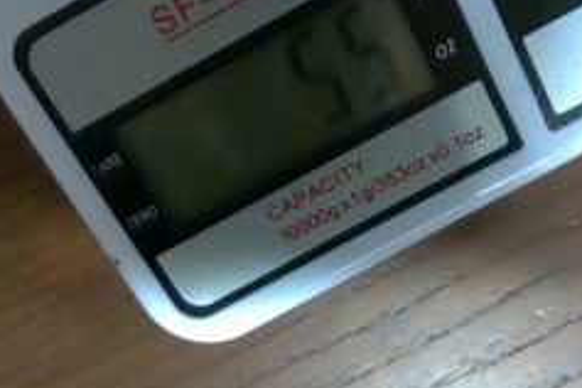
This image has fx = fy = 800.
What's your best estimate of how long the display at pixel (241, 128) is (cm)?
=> approximately 5.2 centimetres
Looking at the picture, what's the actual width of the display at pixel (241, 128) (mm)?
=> approximately 21 millimetres
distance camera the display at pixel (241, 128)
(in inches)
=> approximately 5.3 inches
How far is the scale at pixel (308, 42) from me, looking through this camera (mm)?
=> approximately 132 millimetres
